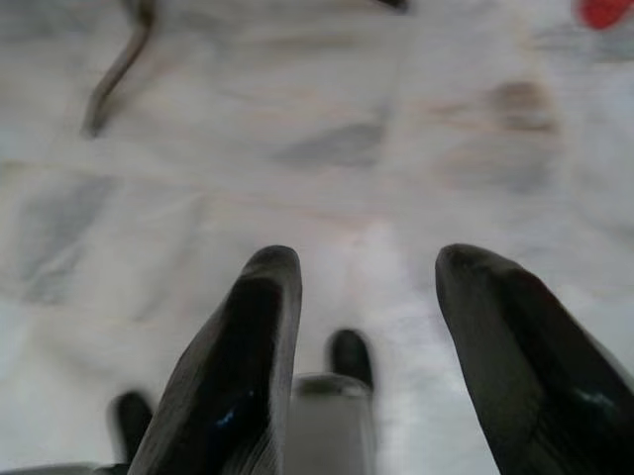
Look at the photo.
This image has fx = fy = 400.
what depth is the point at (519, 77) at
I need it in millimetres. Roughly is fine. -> 763mm.
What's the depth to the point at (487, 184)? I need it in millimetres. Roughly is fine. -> 719mm.
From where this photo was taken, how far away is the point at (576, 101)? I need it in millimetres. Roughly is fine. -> 751mm.
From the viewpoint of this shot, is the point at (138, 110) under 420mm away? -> Nope.
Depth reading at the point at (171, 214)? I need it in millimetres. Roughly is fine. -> 737mm.
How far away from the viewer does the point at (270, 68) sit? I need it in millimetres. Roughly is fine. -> 791mm.
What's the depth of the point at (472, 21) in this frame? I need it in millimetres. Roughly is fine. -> 789mm.
